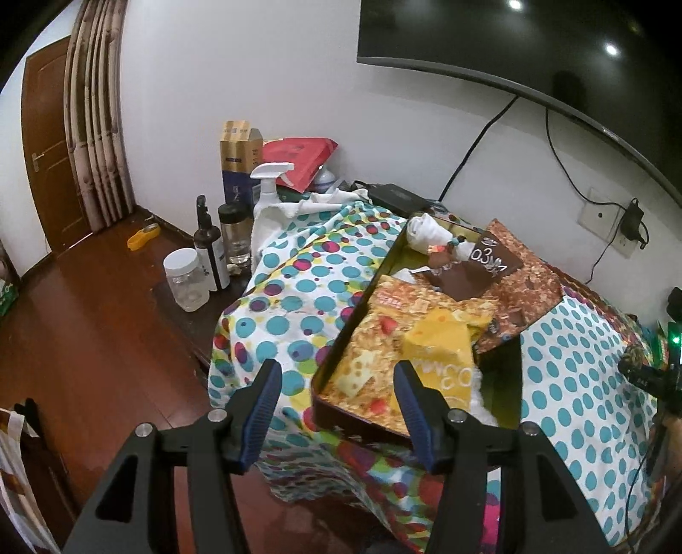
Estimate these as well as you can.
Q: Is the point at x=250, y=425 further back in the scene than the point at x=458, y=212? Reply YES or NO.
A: NO.
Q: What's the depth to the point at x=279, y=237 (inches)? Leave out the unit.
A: 17.2
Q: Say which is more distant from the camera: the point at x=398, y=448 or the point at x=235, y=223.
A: point at x=235, y=223
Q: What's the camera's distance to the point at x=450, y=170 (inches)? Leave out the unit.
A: 18.9
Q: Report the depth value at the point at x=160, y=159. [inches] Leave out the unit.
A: 46.1
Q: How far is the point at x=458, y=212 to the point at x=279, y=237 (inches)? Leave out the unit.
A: 15.3
